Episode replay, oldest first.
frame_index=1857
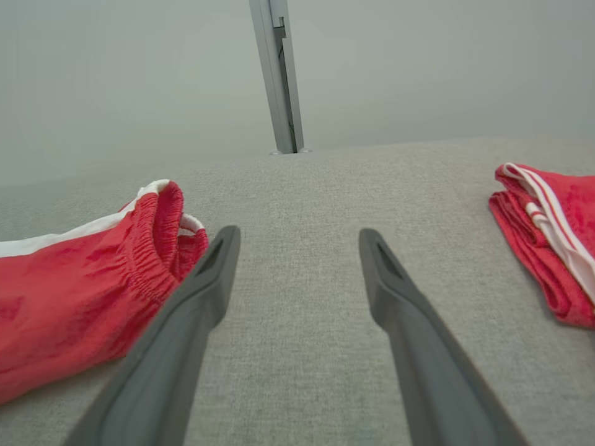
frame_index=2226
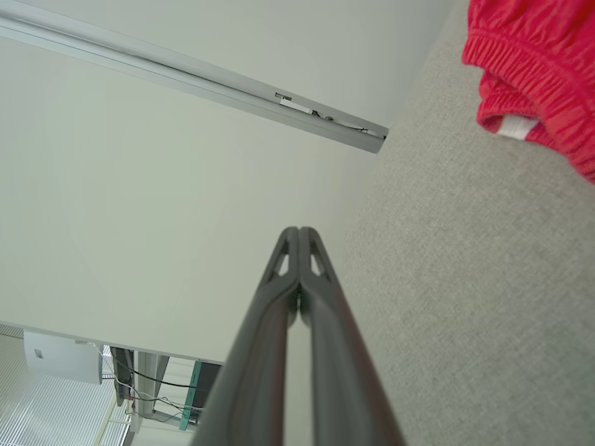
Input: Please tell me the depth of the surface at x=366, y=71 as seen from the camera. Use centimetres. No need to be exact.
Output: 59
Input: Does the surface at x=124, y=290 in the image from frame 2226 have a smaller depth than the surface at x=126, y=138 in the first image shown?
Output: no
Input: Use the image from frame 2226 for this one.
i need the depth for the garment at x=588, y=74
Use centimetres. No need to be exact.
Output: 10
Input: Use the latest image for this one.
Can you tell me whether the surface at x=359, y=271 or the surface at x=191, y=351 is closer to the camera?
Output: surface at x=359, y=271
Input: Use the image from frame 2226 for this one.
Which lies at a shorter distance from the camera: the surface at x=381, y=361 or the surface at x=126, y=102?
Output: surface at x=381, y=361
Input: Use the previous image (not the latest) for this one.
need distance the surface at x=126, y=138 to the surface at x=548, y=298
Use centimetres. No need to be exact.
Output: 80
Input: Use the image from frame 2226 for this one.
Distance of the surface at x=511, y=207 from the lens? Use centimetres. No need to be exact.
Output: 17
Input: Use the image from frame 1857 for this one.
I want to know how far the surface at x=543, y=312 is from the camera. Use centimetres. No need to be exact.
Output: 16
